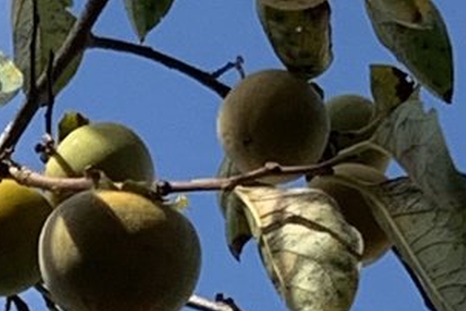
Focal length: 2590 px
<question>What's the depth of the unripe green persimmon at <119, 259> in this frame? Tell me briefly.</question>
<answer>That's 95.4 centimeters.</answer>
